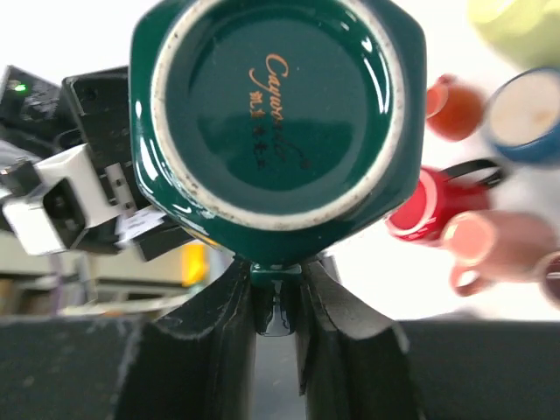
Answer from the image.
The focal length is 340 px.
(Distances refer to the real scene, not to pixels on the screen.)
how far away is the point at (x=64, y=49) from the point at (x=376, y=205)
No need to be exact.
Answer:
Approx. 82 centimeters.
I'd like the distance from the camera to the point at (x=14, y=80). No need to be exact.
Answer:
Approx. 27 centimeters.
What's the camera's distance to the point at (x=447, y=207)? No need to be exact.
Answer:
Approx. 33 centimeters.
